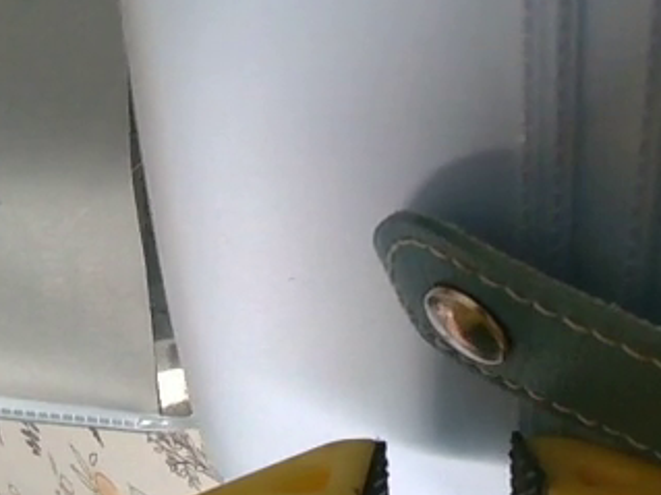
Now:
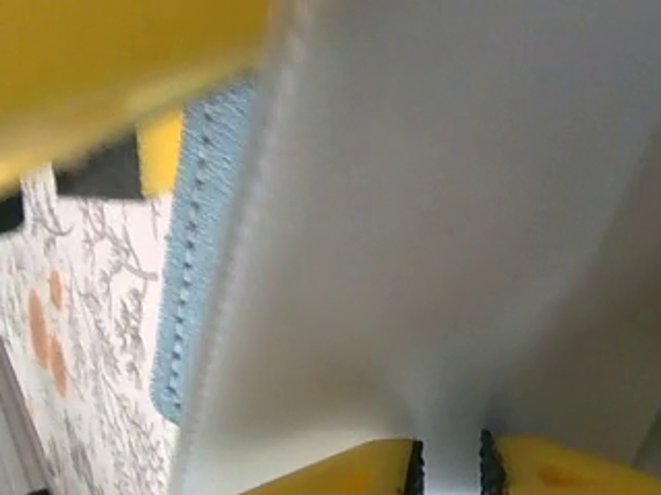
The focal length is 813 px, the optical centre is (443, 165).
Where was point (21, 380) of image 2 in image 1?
out of view
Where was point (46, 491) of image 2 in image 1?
out of view
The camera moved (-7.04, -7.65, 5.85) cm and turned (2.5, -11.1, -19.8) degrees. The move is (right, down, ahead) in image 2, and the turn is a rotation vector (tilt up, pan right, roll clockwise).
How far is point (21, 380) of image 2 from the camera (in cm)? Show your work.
In image 1: out of view, so can't triangulate
Depth by eye ~ 45.6 cm
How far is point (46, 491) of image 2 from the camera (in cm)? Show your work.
In image 1: out of view, so can't triangulate
Depth by eye ~ 42.3 cm
